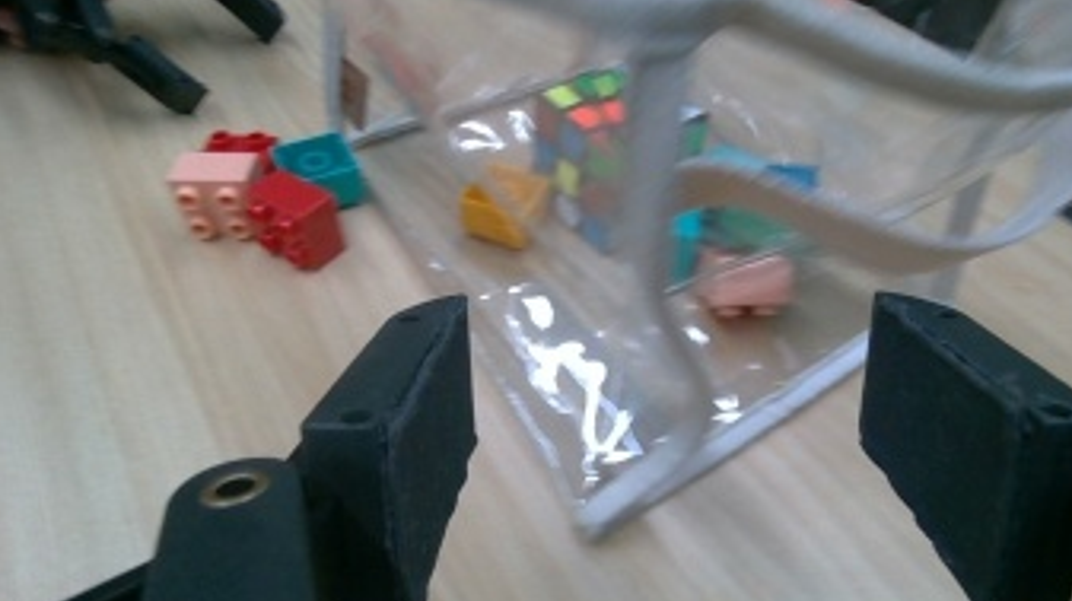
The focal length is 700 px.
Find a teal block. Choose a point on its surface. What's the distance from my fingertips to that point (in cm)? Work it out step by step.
Where the fingertips would meet: pixel (664, 333), depth ≈ 11.2 cm
Teal block: pixel (316, 157), depth ≈ 32.0 cm
Forward = object depth - fingertip depth = 32.0 - 11.2 = 20.8 cm
Right of the fingertips ≈ -14.5 cm
Down from the fingertips ≈ -6.9 cm
Straight-line distance = √(forward² + right² + down²) = √(20.8² + (-14.5)² + (-6.9)²) = 26.3 cm
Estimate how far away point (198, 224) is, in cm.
29.6
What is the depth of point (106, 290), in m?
0.280
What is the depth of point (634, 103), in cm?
10.4
